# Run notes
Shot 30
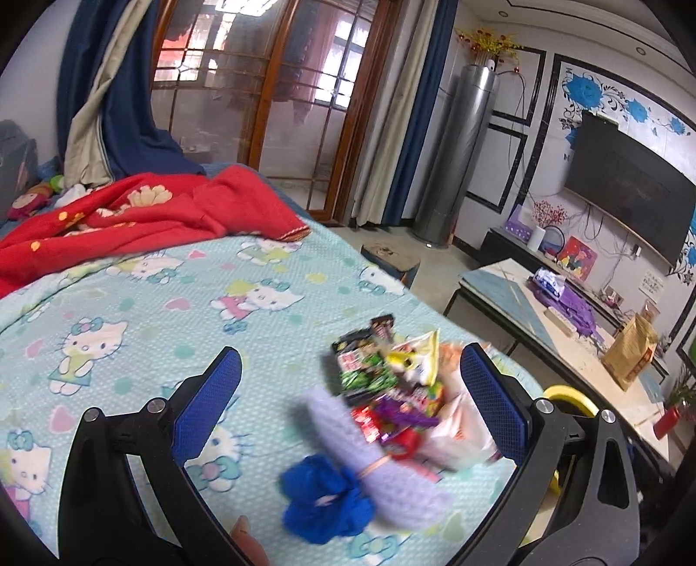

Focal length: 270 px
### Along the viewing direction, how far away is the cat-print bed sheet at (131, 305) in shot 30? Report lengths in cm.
It's 26.2 cm away.

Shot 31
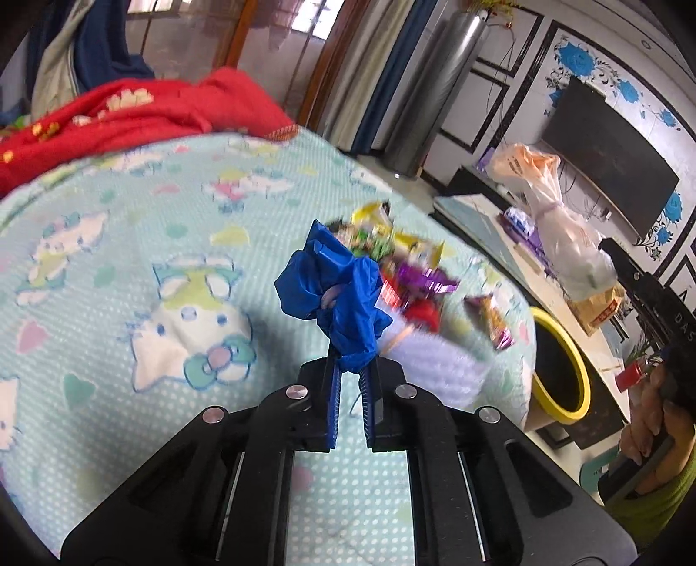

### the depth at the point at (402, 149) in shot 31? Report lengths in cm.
The camera is 222.0 cm from the point at (402, 149) in shot 31.

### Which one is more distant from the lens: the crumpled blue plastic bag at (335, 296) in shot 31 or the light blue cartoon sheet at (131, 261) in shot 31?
It would be the light blue cartoon sheet.

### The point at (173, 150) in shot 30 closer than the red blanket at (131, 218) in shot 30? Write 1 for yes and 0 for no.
0

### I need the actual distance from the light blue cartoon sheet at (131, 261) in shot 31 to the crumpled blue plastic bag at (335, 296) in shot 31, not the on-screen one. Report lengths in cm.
Best guess: 19.1 cm.

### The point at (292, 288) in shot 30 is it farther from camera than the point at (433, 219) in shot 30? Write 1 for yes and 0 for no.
0

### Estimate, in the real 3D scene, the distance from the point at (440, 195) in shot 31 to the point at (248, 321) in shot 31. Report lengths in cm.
Somewhere around 258.2 cm.

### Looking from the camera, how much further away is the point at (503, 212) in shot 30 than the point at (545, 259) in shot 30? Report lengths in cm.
Depth difference is 49.6 cm.

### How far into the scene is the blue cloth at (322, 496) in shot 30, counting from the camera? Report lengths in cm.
The camera is 13.7 cm from the blue cloth at (322, 496) in shot 30.

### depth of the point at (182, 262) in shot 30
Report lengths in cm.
Somewhere near 36.6 cm.

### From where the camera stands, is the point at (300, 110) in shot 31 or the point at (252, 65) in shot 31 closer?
Closer: the point at (252, 65) in shot 31

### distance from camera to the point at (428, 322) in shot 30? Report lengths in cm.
Roughly 40.0 cm from the viewpoint.

